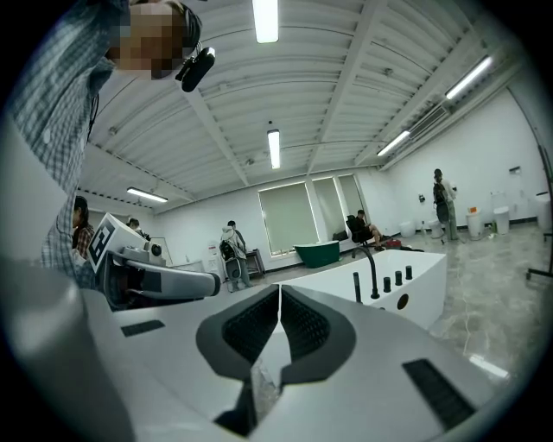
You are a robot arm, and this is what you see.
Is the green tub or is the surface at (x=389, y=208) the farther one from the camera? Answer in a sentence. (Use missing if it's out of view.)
It's the surface at (x=389, y=208).

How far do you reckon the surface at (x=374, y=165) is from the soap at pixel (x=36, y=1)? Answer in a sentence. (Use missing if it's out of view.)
missing

